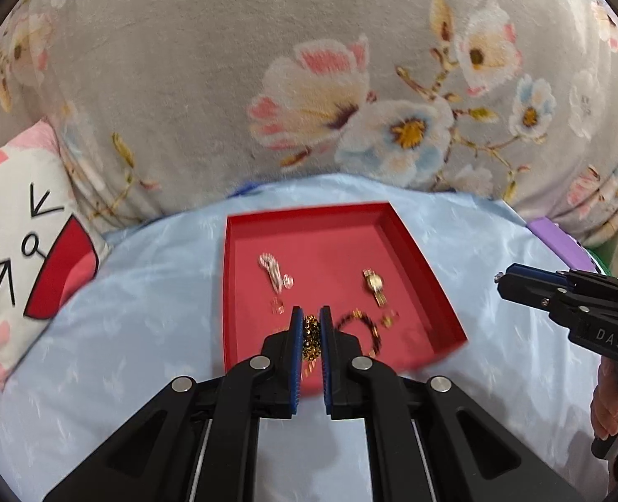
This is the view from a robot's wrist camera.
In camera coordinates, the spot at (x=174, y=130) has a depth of 31.5 centimeters.
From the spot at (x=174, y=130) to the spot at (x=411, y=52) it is 37.0 centimeters.
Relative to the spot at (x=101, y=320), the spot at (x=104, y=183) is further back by 8.3 centimeters.
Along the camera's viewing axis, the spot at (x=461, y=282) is 33.7 centimeters out.
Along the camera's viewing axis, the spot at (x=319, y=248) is 36.8 centimeters out.
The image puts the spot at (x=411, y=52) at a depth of 26.1 centimeters.
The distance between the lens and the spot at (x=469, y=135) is 37.9 centimeters.
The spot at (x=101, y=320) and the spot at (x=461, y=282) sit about 53.2 centimeters from each other.
